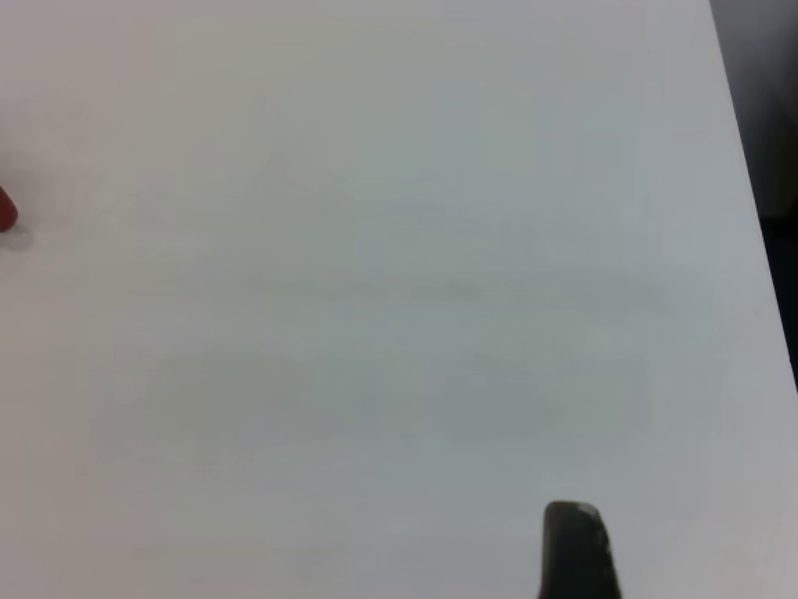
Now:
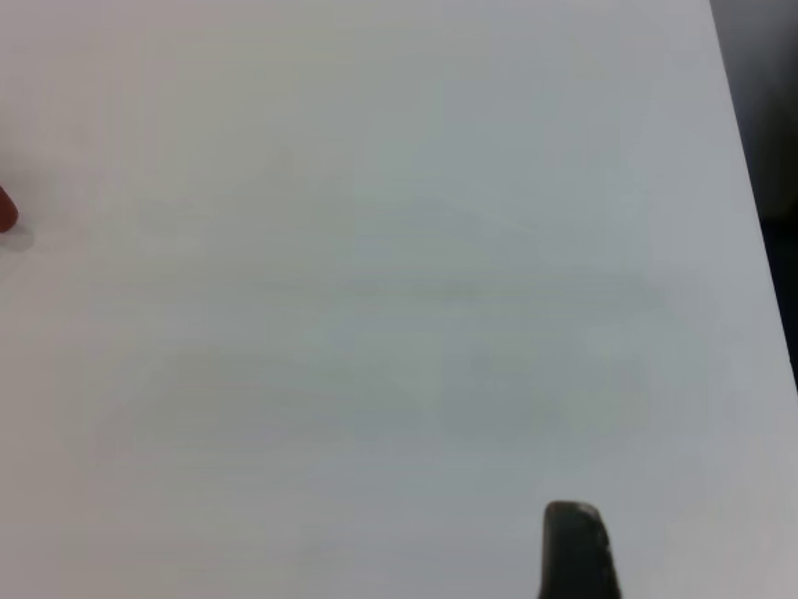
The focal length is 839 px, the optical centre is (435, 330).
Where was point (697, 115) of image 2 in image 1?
[697, 115]
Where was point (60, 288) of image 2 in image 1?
[59, 288]
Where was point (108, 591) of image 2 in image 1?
[107, 591]
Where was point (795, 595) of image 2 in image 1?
[795, 595]
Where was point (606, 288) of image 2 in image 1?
[605, 288]
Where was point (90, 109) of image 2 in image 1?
[90, 110]
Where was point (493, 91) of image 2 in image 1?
[492, 92]
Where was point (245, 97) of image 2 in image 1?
[244, 97]
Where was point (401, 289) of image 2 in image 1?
[400, 289]
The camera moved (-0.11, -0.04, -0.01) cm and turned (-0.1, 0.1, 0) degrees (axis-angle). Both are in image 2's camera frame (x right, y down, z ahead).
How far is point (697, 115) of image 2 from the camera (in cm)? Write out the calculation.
Match in image 1: (697, 115)
Lens distortion: small
Without the rotation = (697, 115) rotated by (0.1, -0.1, 0) degrees = (696, 114)
Disparity in x = 696 - 697 = -1 px, too small to triangulate
Estimated depth ≈ 63.2 cm
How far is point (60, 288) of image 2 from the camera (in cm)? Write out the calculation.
Match in image 1: (59, 288)
Lens distortion: small
Without the rotation = (59, 288) rotated by (0.1, -0.1, 0) degrees = (57, 286)
Disparity in x = 57 - 60 = -3 px, too small to triangulate
Estimated depth ≈ 54.5 cm
